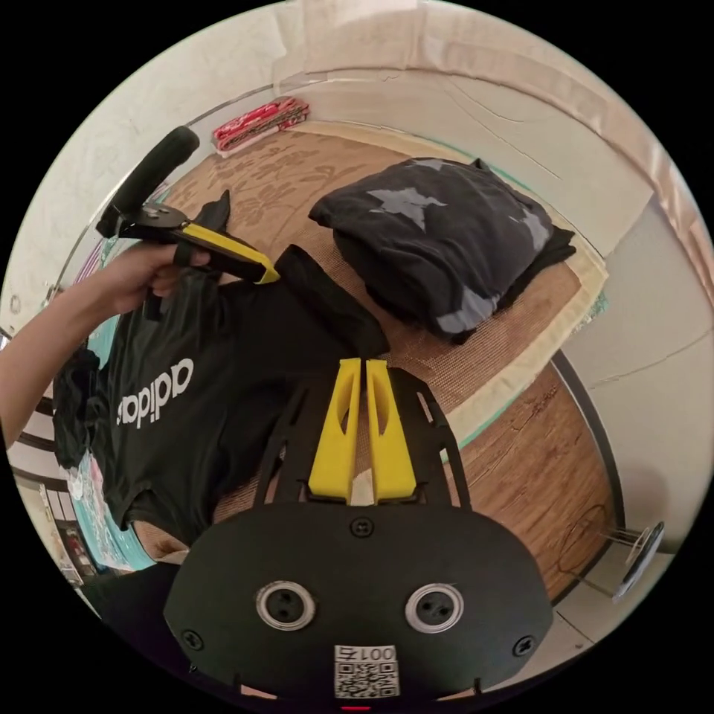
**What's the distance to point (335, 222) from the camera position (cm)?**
19.6 centimetres

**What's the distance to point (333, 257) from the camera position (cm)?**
26.3 centimetres

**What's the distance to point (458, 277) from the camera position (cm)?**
15.0 centimetres

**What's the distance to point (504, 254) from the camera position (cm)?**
15.8 centimetres

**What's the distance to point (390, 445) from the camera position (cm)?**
7.3 centimetres

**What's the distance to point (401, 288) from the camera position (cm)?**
17.2 centimetres

